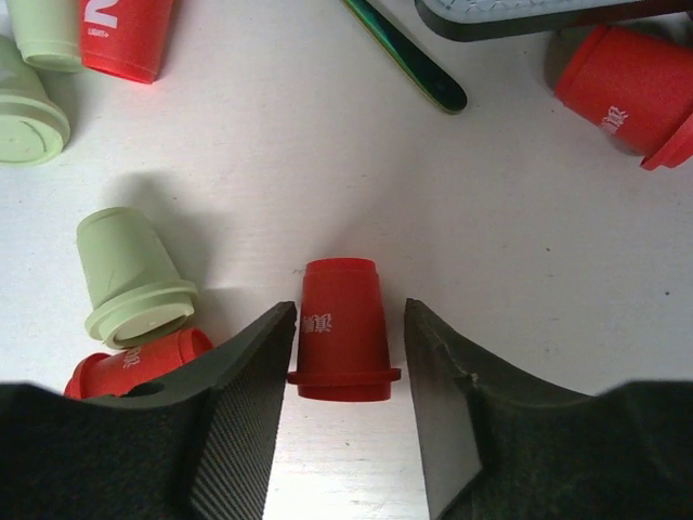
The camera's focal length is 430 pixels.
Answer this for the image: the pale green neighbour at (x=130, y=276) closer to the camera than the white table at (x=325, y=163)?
Yes.
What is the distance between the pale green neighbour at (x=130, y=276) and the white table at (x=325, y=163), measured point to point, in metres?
0.078 meters.
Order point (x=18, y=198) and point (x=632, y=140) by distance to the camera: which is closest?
Point (x=632, y=140).
